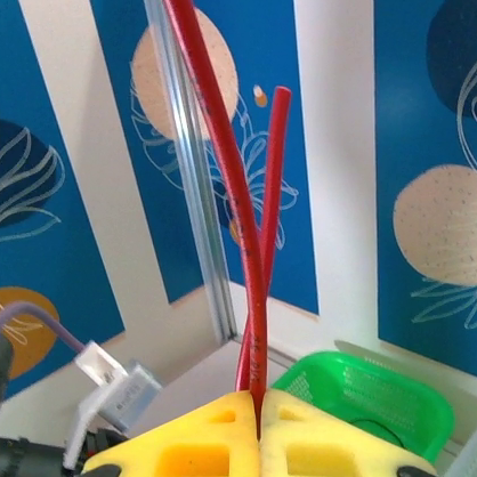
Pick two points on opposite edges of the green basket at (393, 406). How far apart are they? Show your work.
True span ≈ 26.0 cm
Opposite edges: (297, 362), (450, 433)
Apparent span = √((450 - 297)² + (433 - 362)²) = 169 px
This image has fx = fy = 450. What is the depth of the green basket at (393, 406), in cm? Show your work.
Distance = focal length · true span / apparent span = 450 · 26.0 / 169 = 69.2 cm
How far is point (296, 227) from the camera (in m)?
0.792
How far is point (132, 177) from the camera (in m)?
0.825
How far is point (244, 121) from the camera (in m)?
0.775
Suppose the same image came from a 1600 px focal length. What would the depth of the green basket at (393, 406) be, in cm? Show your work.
Distance = focal length · true span / apparent span = 1600 · 26.0 / 169 = 246.2 cm
